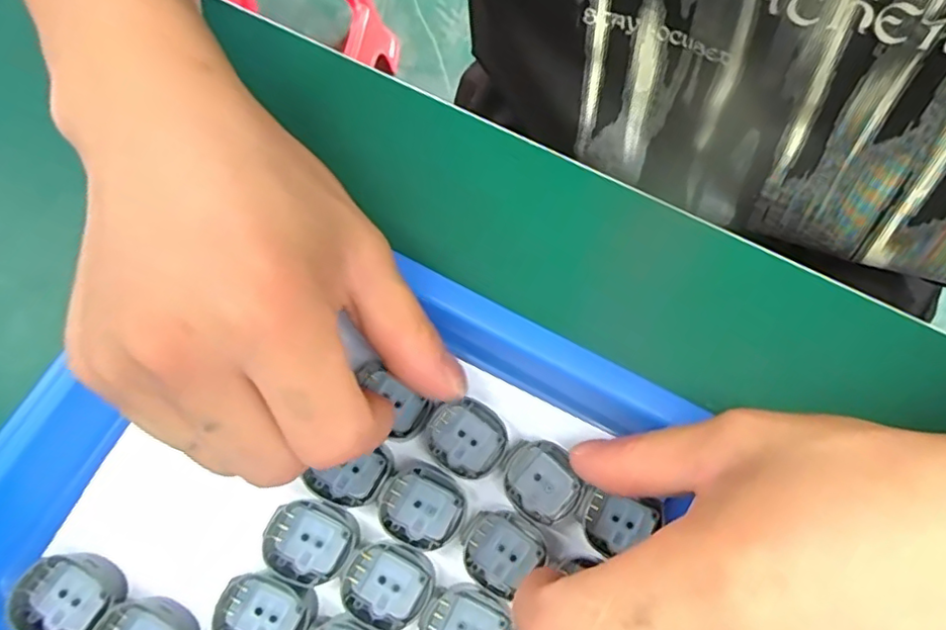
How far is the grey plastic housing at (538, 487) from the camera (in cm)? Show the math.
Edges: (544, 440), (545, 523)
Real size ≈ 2.8 cm
Size in pixels = √((545 − 544)² + (523 − 440)²) = 83 px
Focal length ≈ 600 px
Depth = focal length × real size / size in pixels = 600 × 2.8 / 83 = 20.2 cm
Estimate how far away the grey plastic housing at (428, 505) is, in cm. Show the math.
Edges: (386, 485), (458, 528)
Real size ≈ 2.8 cm
Size in pixels = √((458 − 386)² + (528 − 485)²) = 84 px
Depth = focal length × real size / size in pixels = 600 × 2.8 / 84 = 20.0 cm
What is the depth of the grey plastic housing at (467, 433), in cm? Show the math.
Edges: (431, 417), (500, 458)
Real size ≈ 2.8 cm
Size in pixels = √((500 − 431)² + (458 − 417)²) = 80 px
Depth = focal length × real size / size in pixels = 600 × 2.8 / 80 = 21.0 cm
